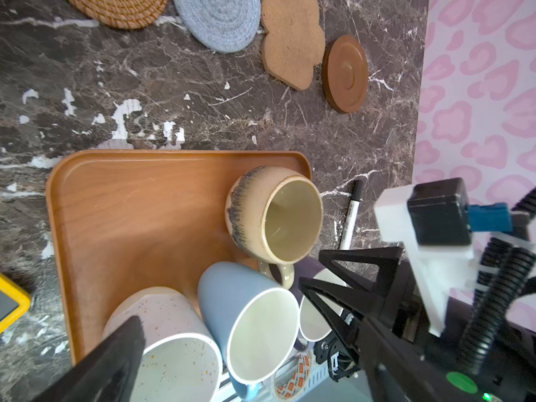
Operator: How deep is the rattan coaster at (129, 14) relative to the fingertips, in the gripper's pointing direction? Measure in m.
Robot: 0.19 meters
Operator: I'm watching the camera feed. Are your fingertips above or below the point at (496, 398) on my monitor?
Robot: above
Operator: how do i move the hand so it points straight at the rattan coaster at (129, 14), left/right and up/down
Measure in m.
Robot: 0.11 meters to the left, 0.14 meters up
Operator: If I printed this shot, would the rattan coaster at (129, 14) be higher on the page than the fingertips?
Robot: yes
